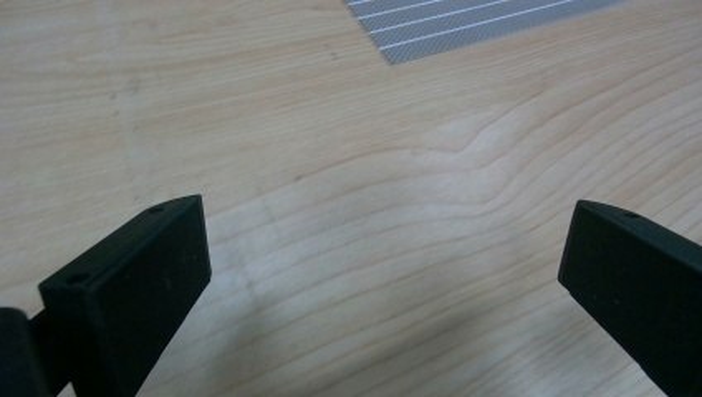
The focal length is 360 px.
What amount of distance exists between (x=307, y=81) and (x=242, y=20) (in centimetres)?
5.5

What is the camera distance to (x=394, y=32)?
183mm

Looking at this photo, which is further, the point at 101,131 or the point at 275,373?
the point at 101,131

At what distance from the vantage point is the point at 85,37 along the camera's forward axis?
17.2 centimetres

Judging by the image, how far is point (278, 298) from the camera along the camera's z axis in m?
0.116

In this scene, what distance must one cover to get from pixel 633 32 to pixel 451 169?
0.146 meters

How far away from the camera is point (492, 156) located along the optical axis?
147 millimetres

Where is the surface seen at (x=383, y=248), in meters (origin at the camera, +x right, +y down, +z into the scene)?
(0.011, 0.017, 0.126)

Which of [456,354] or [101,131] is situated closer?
[456,354]

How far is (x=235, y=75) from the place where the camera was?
0.164 meters

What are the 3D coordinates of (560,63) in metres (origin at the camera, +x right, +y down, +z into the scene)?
(0.104, -0.067, 0.178)

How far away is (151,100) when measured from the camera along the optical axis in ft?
0.508

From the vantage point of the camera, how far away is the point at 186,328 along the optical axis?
11.0 centimetres

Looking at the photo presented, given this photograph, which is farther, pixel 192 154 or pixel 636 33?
pixel 636 33

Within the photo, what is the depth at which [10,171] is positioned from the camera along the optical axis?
13.6cm

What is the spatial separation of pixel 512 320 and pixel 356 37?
0.476 feet

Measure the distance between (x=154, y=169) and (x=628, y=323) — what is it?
0.152 metres

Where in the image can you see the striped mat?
(482,25)
